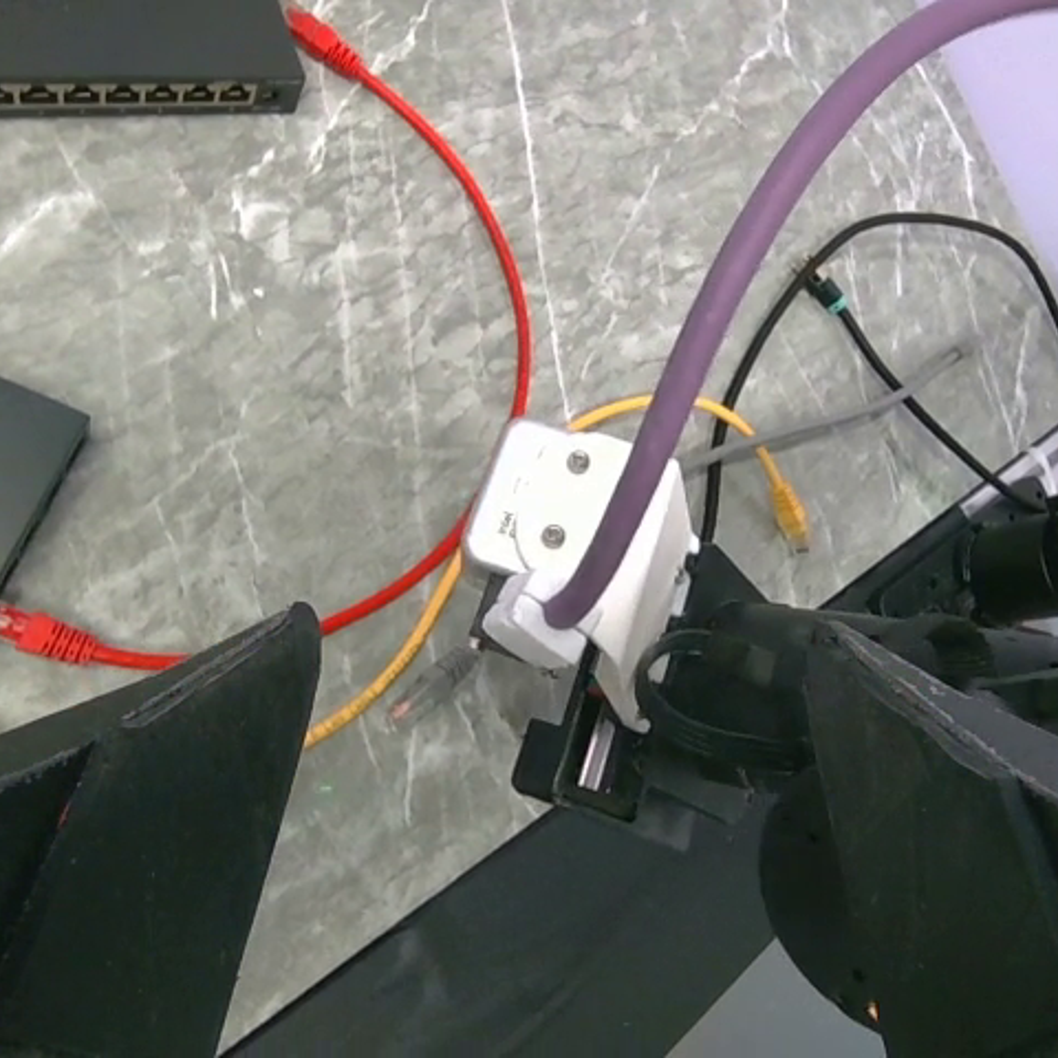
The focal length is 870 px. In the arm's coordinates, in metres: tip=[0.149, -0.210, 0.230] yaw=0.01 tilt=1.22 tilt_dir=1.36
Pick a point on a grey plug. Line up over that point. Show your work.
Grey plug: pixel (433, 688)
Where the gripper would land: (286, 713)
Gap right in the image ≈ 0.058 m
Gap up in the image ≈ 0.013 m
Image right, in the arm's axes = (cos(yaw), sin(yaw)) = (cos(0.01), sin(0.01)) = (1.000, 0.010)
Image up, in the arm's axes = (-sin(yaw), cos(yaw)) = (-0.010, 1.000)
Move = gap right × image right + gap up × image up = 0.058 × (1.000, 0.010) + 0.013 × (-0.010, 1.000) = (0.058, 0.014) m
Target = tip + move = (0.149, -0.210) + (0.058, 0.014) = (0.207, -0.196) m
Length of the move = √(0.058² + 0.014²) = 0.060 m
Lined up already (within 0.02 m)? 0.060 ≥ 0.02, so no
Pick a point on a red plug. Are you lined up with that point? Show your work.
Red plug: pixel (320, 36)
Where the gripper would land: (286, 713)
Gap right in the image ≈ -0.021 m (measured parallel to the ground, though from here the point appears right of the landing spot)
Gap up in the image ≈ 0.301 m
Image right, in the arm's axes = (cos(yaw), sin(yaw)) = (cos(0.01), sin(0.01)) = (1.000, 0.010)
Image up, in the arm's axes = (-sin(yaw), cos(yaw)) = (-0.010, 1.000)
Move = gap right × image right + gap up × image up = -0.021 × (1.000, 0.010) + 0.301 × (-0.010, 1.000) = (-0.024, 0.301) m
Target = tip + move = (0.149, -0.210) + (-0.024, 0.301) = (0.125, 0.091) m
Length of the move = √((-0.024)² + 0.301²) = 0.302 m
Lined up (within 0.02 m)? 0.302 ≥ 0.02, so no
